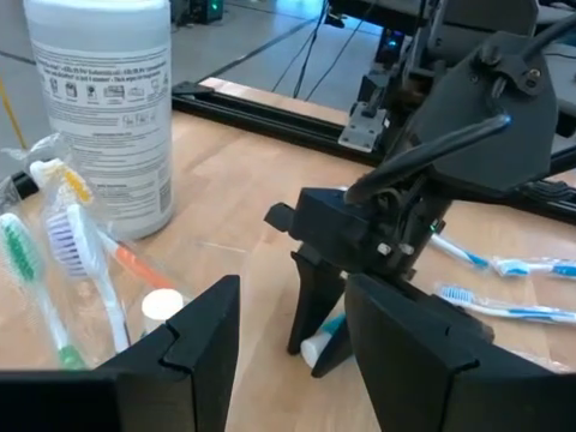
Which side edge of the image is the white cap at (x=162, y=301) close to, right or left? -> left
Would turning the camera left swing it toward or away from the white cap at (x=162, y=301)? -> toward
